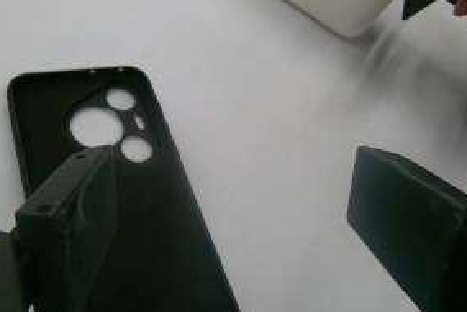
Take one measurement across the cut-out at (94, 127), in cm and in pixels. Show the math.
True size ~ 2.8 cm
Edges: (71, 127), (122, 127)
Apparent size = 122 - 71 = 51 px
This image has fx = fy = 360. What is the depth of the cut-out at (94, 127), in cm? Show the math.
Distance from the camera = focal length * true size / apparent size = 360 * 2.8 / 51 = 19.8 cm
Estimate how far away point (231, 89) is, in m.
0.252
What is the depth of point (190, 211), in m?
0.189
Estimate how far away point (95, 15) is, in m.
0.249
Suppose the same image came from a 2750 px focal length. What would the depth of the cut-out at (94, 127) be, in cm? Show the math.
Distance from the camera = focal length * true size / apparent size = 2750 * 2.8 / 51 = 151.0 cm
